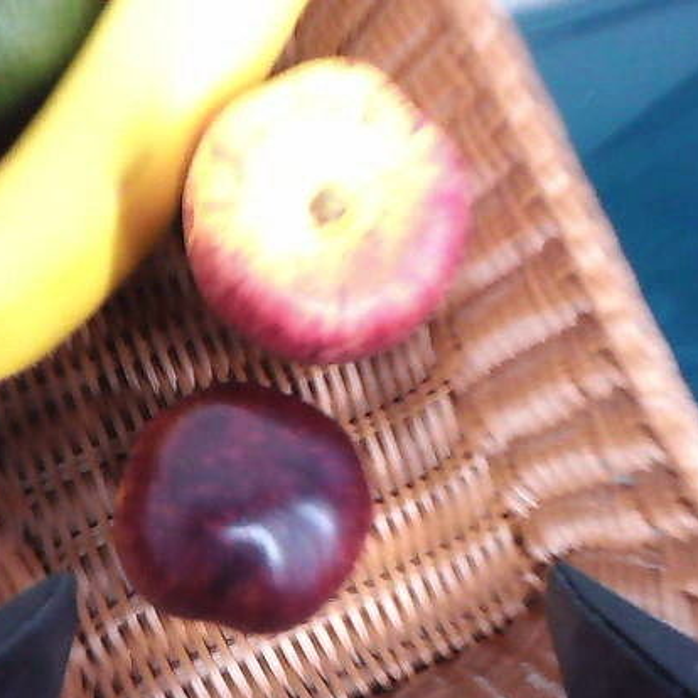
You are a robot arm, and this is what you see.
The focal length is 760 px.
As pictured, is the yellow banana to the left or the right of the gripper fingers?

Left

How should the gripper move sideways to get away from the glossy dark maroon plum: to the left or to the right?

Right

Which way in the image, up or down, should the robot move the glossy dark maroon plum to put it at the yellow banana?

Up

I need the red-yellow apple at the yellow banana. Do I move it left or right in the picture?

Left

